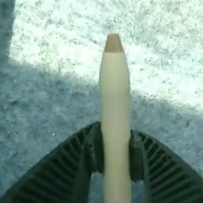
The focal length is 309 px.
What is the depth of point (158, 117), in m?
0.172
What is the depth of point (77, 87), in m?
0.172
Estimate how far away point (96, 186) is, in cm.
17.1
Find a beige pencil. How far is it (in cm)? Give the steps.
Pixel: (113, 90)
Endpoints: (102, 137), (129, 137)
Span in pixels = 129 − 102 = 27 px
True span ≈ 1.0 cm
Depth = focal length × true span ÷ span in pixels = 309 × 1.0 ÷ 27 = 11.4 cm
